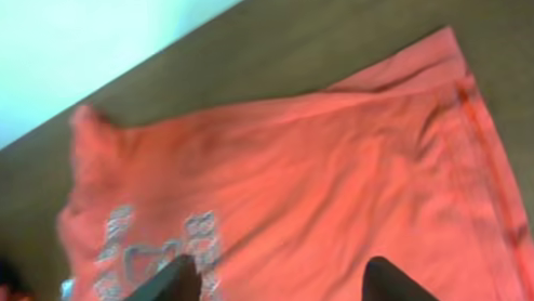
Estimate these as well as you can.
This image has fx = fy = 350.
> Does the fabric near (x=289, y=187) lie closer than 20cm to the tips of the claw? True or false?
false
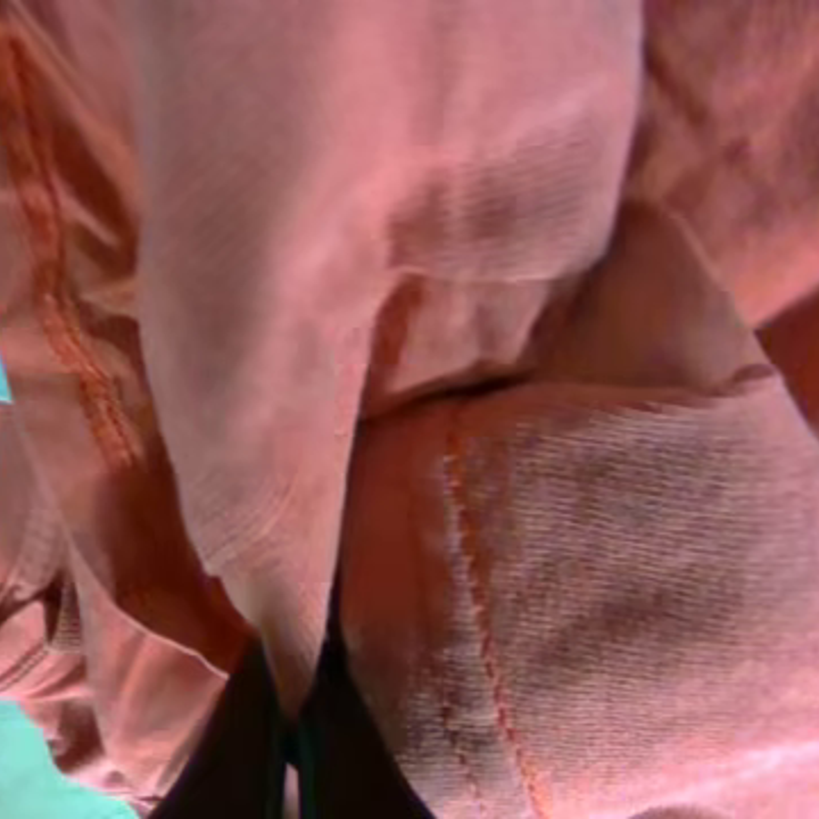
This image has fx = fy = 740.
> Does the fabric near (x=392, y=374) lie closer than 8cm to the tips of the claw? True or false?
true
